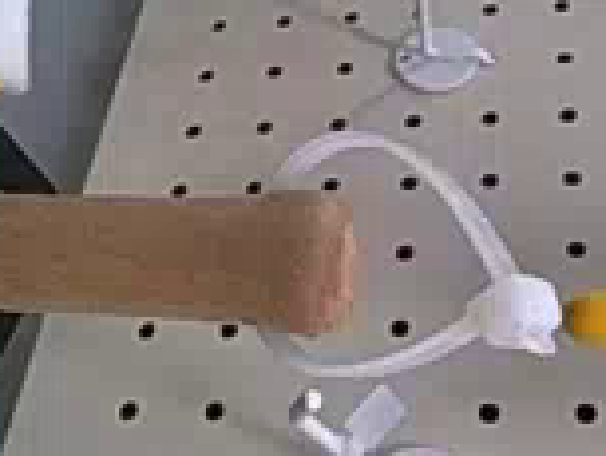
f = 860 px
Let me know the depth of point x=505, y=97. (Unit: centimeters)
31.9 cm
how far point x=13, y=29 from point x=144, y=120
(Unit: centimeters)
5.9 cm
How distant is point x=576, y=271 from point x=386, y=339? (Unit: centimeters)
6.6 cm
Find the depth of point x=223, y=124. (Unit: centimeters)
34.3 cm
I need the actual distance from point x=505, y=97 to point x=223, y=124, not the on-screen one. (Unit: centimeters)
11.0 cm
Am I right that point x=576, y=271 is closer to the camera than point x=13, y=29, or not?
yep
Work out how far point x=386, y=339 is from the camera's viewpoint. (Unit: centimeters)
27.6 cm
